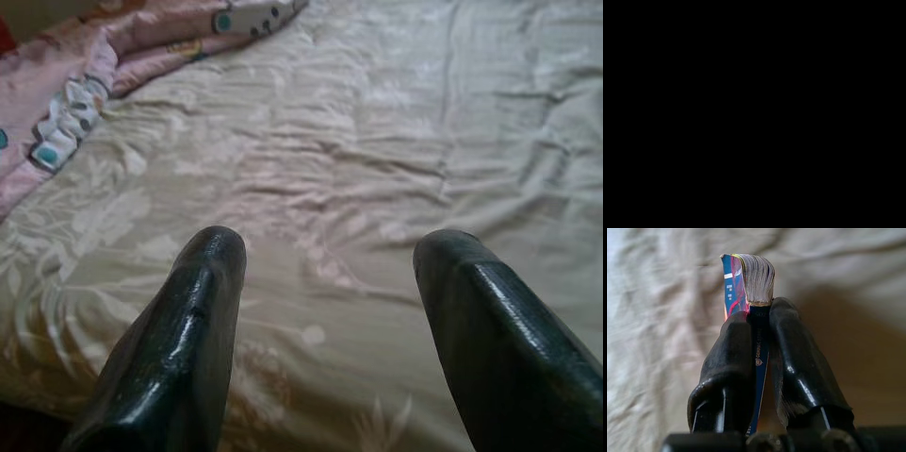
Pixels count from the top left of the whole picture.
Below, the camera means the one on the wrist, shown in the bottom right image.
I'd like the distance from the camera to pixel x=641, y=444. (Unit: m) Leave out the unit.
0.409
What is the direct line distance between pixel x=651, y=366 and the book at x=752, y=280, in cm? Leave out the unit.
38.5
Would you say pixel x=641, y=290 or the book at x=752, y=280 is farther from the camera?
pixel x=641, y=290
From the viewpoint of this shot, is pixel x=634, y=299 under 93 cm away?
yes
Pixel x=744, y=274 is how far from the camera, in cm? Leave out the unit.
8.9
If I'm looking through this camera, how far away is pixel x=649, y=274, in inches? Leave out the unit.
16.4
